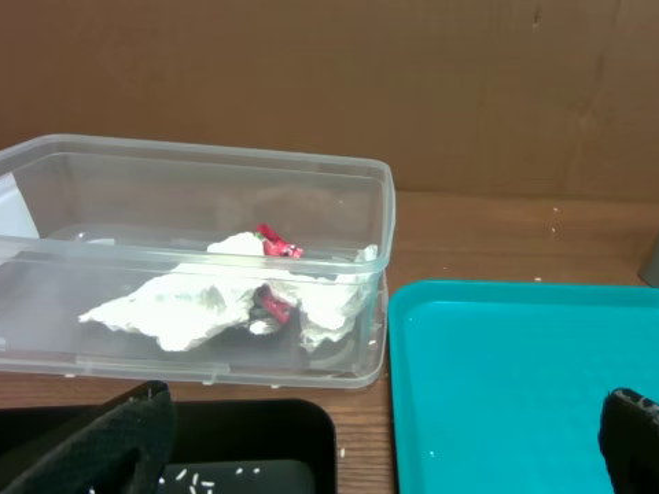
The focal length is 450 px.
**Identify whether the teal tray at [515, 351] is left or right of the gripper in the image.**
right

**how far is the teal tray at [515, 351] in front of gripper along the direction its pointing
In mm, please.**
210 millimetres

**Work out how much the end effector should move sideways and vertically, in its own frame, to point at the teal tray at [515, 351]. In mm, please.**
right: 100 millimetres and down: 157 millimetres

